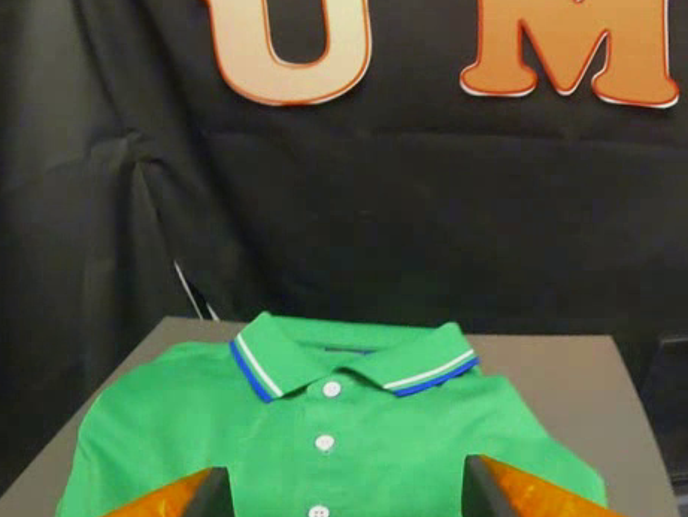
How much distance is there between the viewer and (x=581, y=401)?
0.308 m

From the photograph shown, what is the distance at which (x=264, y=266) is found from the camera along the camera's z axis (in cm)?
103.9

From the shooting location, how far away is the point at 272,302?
1081 mm

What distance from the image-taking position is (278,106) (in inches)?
32.87

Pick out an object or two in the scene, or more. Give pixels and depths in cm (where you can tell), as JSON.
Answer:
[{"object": "grey table", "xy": [569, 378], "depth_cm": 33.2}, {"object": "green polo shirt", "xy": [339, 468]}]

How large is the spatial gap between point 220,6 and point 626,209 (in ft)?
2.730

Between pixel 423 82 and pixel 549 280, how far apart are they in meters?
0.467

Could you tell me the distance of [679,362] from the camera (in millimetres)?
359

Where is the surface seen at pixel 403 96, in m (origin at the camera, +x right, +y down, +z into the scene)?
(0.100, -0.311, 0.774)

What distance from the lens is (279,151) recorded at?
880 mm

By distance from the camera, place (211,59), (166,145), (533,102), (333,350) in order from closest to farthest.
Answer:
(333,350) → (533,102) → (211,59) → (166,145)

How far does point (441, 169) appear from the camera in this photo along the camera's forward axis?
0.819m

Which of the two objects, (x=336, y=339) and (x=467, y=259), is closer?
(x=336, y=339)

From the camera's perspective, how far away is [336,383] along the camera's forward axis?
0.308 metres

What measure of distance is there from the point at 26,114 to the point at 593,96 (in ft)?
3.171

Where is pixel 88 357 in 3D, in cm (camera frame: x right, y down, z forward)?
(-52.5, 22.9, 89.0)

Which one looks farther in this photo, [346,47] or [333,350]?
[346,47]

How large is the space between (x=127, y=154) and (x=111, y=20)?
1.063 feet
